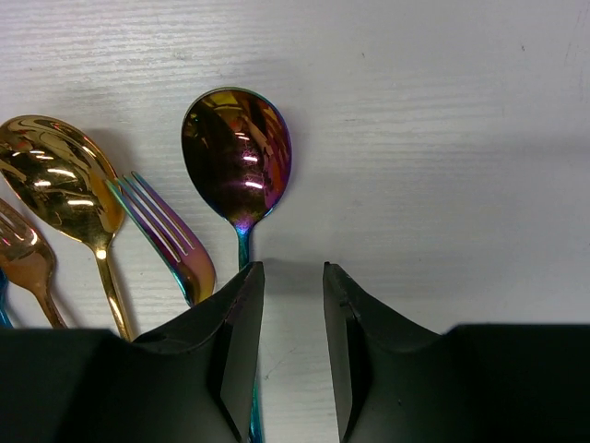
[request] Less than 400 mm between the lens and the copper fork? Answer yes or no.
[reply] yes
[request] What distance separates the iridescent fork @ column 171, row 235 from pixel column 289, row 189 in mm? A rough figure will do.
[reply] 50
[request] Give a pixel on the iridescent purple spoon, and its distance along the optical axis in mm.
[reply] column 236, row 152, 125 mm
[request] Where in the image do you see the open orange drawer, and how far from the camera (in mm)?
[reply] no open orange drawer in this image
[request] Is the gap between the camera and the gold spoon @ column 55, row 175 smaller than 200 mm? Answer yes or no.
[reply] yes
